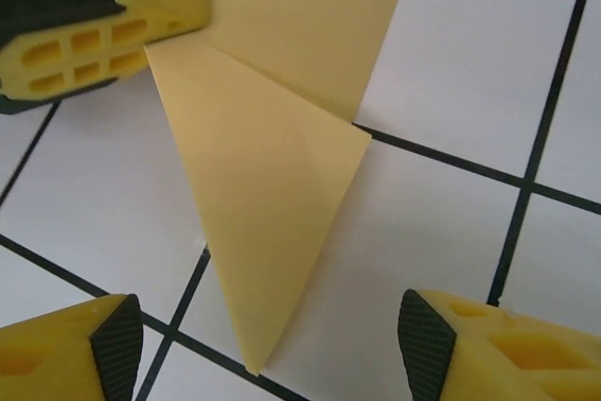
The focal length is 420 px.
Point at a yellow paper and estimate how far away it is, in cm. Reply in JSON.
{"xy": [272, 161], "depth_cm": 13.2}
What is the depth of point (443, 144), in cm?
15.9
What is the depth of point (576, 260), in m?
0.14
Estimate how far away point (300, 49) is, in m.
0.15
